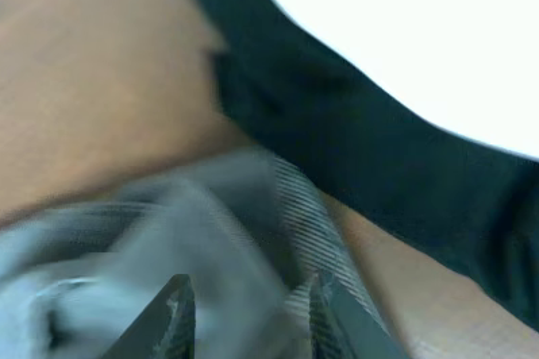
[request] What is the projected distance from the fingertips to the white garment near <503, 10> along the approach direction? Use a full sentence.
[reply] The forward distance from the fingertips along the gripper's axis to the white garment near <503, 10> is 9.3 cm.
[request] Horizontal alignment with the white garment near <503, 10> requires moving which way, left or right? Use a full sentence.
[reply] Relative to my fingers, the white garment near <503, 10> is on my right.
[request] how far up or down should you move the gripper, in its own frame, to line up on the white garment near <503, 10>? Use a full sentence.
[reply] For the arm to point straight at the white garment near <503, 10>, its up/down shift in the gripper's own frame is 5.1 cm up.
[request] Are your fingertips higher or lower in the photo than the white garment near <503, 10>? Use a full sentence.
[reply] In the photo, the fingertips appear lower than the white garment near <503, 10>.
